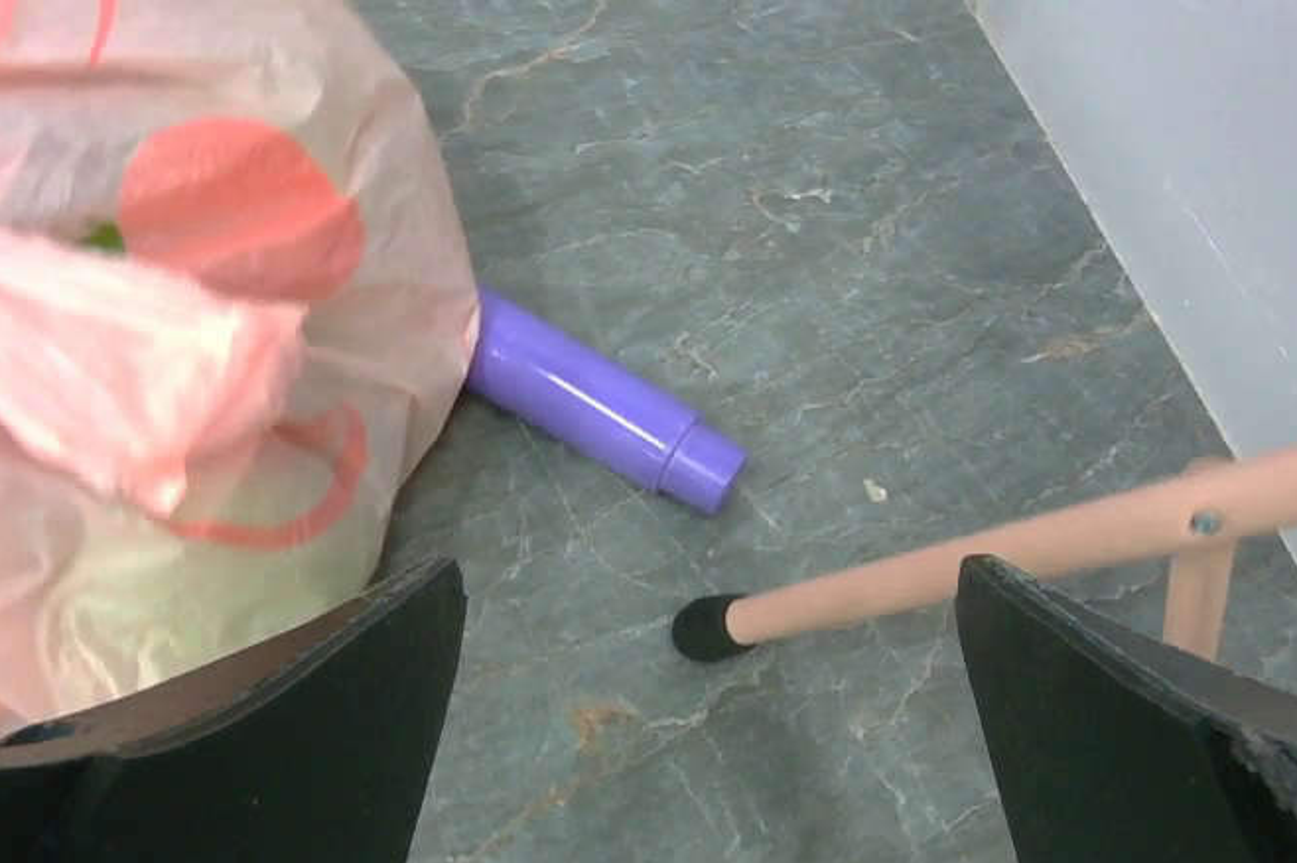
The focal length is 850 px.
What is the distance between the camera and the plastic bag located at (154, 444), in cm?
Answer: Roughly 14.2 centimetres.
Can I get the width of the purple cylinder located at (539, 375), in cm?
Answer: Roughly 3.0 centimetres.
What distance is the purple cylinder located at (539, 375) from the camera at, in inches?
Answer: Roughly 10.8 inches.
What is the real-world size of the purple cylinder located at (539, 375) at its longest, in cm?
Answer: Roughly 9.4 centimetres.
